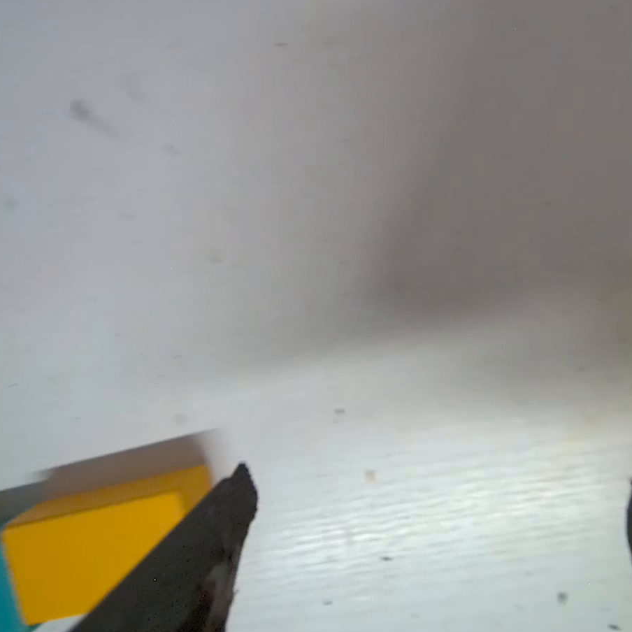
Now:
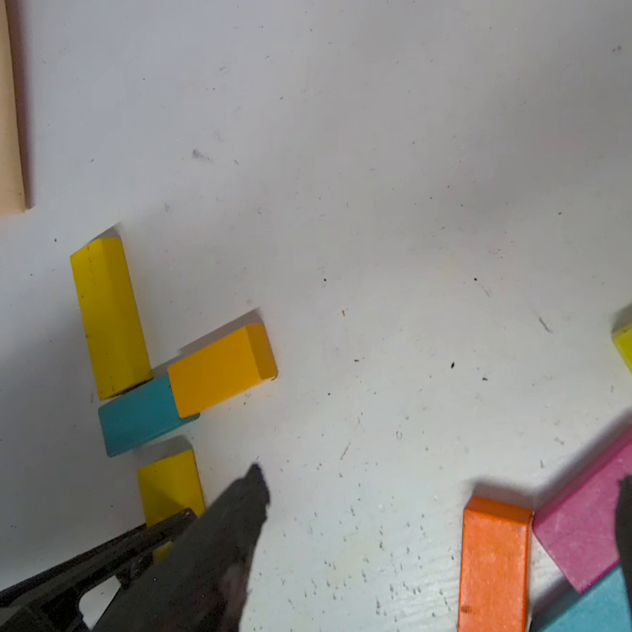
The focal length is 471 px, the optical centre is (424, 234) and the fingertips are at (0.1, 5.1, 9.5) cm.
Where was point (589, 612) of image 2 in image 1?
out of view
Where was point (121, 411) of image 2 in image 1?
out of view
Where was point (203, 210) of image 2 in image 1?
[91, 225]
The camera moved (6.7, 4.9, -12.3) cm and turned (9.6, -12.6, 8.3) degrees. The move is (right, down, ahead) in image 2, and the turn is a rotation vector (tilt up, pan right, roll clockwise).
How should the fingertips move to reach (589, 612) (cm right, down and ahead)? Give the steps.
Match in image 1: out of view, so can't triangulate
Depth ≈ 19.2 cm
Right of the camera ≈ 6.7 cm
Down from the camera ≈ 14.4 cm
Offset = (right, down, depth) - fingertips = (6.7, 14.4, 19.2) - (0.1, 5.1, 9.5) = (6.6, 9.3, 9.7) cm
Between the fingers? no
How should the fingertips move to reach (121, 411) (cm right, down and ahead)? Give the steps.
Match in image 1: out of view, so can't triangulate
Depth ≈ 27.4 cm
Right of the camera ≈ -17.6 cm
Down from the camera ≈ 9.6 cm
Offset = (right, down, depth) - fingertips = (-17.6, 9.6, 27.4) - (0.1, 5.1, 9.5) = (-17.7, 4.5, 17.9) cm
Between the fingers? no
